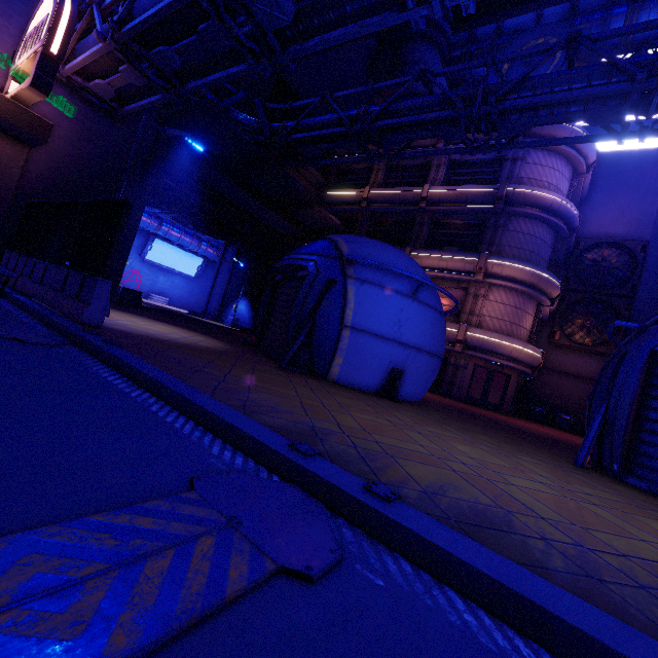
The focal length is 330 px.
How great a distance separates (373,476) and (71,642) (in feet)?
7.80

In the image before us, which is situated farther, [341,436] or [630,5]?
[630,5]

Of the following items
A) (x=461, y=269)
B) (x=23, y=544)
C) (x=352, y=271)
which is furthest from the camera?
(x=461, y=269)

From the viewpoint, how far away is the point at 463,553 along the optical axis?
205 centimetres

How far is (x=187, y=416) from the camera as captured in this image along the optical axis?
3461mm

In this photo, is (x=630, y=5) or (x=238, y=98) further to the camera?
(x=630, y=5)

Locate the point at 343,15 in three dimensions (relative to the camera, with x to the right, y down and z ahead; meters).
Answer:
(0.36, -7.63, 8.02)

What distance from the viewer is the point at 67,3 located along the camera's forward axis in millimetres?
10258

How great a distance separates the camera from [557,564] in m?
2.37

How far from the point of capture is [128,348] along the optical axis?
18.6ft

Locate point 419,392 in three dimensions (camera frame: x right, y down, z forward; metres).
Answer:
(3.10, 2.15, 11.20)

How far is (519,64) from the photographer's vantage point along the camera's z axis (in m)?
22.5

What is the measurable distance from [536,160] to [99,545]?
2706cm

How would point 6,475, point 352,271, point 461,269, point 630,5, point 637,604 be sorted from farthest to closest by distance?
point 630,5 → point 461,269 → point 352,271 → point 637,604 → point 6,475

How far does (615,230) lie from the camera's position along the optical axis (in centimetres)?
2470

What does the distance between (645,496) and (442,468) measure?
17.9ft

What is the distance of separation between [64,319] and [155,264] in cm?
3651

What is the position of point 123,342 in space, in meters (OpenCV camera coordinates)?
(-3.77, 0.26, 6.05)

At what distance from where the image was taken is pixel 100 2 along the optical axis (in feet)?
38.9

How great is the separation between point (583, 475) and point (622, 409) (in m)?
2.02

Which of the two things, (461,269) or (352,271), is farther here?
(461,269)

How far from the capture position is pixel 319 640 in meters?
1.33

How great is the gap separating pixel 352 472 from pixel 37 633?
2.28 m
